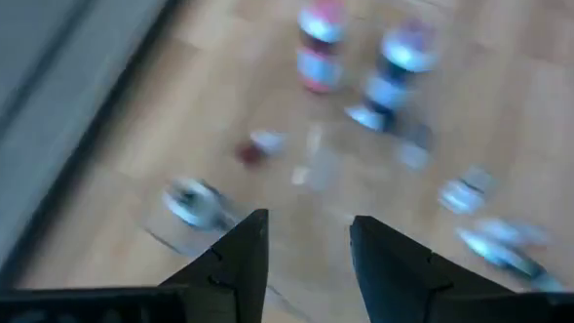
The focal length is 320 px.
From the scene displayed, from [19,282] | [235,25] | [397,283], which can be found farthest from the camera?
[235,25]

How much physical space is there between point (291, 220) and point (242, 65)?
225 mm

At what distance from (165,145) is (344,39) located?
283mm

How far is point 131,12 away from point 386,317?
0.56m

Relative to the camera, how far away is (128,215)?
368 millimetres

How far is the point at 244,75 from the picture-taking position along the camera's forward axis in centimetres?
43.3

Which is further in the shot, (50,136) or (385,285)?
(50,136)

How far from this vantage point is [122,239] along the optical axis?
358 mm

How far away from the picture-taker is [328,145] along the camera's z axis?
1.265ft

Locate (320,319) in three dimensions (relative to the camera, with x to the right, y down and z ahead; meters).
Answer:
(0.033, 0.160, 0.314)

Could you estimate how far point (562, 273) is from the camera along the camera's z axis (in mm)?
316

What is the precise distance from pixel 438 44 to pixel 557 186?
226mm

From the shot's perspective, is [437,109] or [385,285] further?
[437,109]

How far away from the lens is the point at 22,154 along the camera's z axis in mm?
402

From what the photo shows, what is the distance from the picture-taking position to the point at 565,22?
43.3cm

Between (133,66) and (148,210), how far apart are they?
8.43 inches

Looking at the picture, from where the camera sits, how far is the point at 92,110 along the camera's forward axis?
0.42 meters

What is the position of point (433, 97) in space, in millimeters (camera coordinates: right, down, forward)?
(185, -81, 402)

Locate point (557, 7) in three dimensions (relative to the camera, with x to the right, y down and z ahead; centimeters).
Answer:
(37.7, -21.4, 44.4)

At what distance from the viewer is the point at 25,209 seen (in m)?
0.37

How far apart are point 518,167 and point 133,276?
0.45m

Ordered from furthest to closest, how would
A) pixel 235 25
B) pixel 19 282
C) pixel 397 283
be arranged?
pixel 235 25 → pixel 19 282 → pixel 397 283

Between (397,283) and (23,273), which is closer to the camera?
(397,283)
